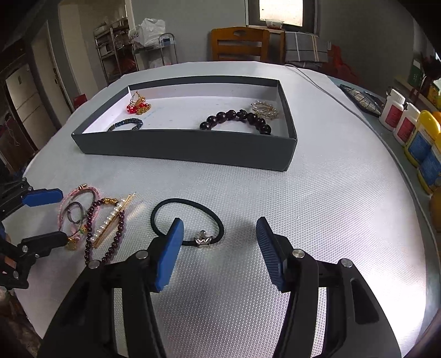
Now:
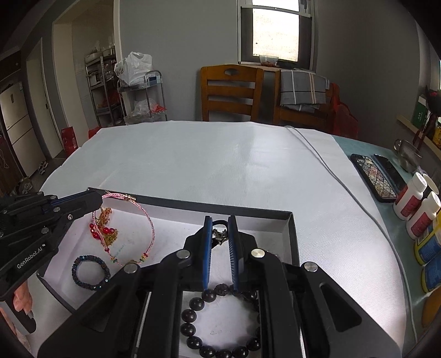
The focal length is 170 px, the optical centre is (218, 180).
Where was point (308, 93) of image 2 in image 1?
[310, 52]
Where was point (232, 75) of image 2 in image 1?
[240, 36]
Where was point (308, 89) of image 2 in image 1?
[311, 49]
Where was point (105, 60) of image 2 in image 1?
[115, 31]
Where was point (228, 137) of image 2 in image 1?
[236, 67]
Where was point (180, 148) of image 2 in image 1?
[199, 72]
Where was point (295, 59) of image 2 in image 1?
[300, 24]
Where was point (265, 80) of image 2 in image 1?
[270, 40]
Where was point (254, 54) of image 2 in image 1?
[261, 18]
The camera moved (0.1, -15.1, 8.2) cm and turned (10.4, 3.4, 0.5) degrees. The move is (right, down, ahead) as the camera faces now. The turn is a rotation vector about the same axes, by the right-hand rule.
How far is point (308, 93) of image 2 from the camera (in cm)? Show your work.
Match in image 1: (310, 52)
Lens distortion: too large to triangulate
Depth by eye ≈ 79.5 cm
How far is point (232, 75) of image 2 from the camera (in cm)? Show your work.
Match in image 1: (240, 36)
Lens distortion: too large to triangulate
Depth by eye ≈ 92.2 cm
